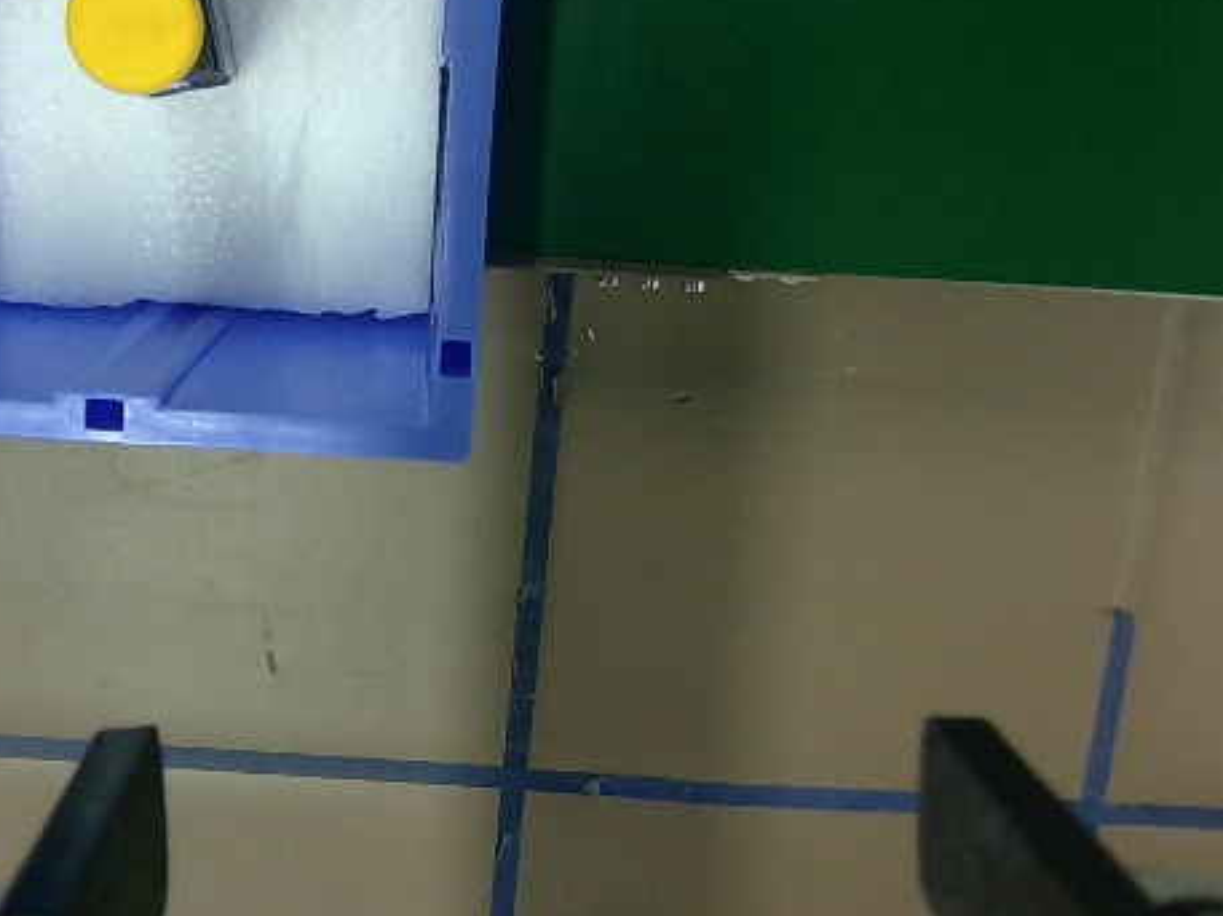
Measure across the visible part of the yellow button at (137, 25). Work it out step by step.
Physical size ≈ 3.8 cm
Edges: (68, 25), (204, 25)
Size in the image = 204 − 68 = 136 px
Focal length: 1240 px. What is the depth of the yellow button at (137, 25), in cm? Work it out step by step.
Depth = focal length × physical size ÷ size in the image = 1240 × 3.8 ÷ 136 = 34.6 cm
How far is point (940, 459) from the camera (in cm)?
48.3
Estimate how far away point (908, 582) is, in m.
0.492
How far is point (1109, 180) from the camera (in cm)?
39.1
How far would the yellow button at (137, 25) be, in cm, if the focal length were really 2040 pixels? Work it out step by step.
Depth = focal length × physical size ÷ size in the image = 2040 × 3.8 ÷ 136 = 57.0 cm
